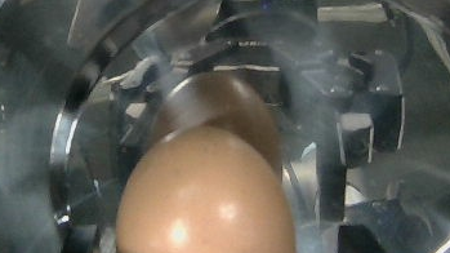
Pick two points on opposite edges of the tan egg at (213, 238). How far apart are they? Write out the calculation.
Real size ≈ 4.0 cm
Endpoints: (116, 238), (294, 238)
Size in pixels = 294 − 116 = 178 px
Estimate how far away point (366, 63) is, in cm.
16.0
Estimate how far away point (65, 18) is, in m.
0.166
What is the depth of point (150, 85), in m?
0.167
